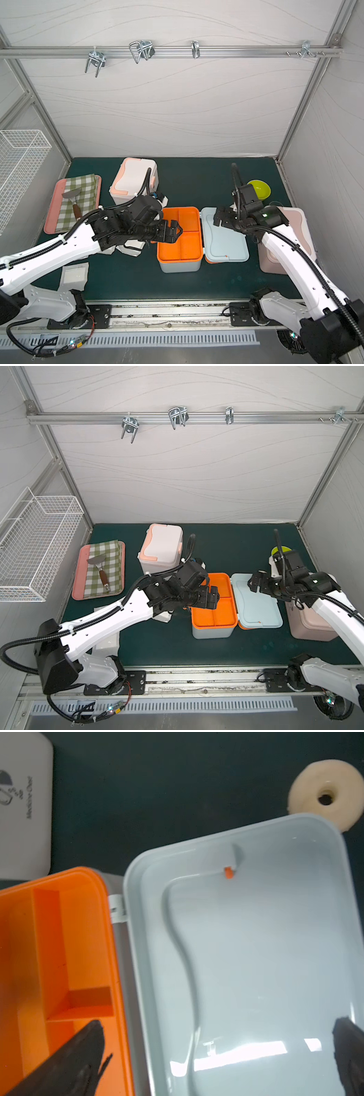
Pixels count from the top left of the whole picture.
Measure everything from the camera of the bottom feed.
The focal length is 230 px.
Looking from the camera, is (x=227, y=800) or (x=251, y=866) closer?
(x=251, y=866)

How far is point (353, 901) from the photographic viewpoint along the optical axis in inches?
5.57

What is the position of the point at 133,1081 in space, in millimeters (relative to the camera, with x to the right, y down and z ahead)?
(-33, 111, 179)

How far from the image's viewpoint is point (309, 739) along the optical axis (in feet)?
0.746

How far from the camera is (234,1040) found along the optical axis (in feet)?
0.597

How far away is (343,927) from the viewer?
5.92 inches

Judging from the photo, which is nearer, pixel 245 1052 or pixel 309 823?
pixel 309 823

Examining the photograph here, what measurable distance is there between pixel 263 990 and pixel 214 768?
245 millimetres

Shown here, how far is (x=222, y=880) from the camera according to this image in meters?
0.178

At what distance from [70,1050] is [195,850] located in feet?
0.443

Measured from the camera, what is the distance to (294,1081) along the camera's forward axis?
16.6 centimetres

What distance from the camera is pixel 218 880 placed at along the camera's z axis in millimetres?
179

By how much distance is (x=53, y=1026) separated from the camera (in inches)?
8.84

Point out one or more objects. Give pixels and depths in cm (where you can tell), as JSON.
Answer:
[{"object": "beige ring", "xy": [327, 794]}, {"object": "open kit", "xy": [7, 976], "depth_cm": 26.3}]

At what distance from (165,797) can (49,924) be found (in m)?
0.196

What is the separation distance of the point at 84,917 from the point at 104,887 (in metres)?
0.057

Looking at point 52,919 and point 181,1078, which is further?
point 52,919

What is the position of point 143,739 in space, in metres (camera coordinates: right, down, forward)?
(-0.051, -0.225, 0.320)
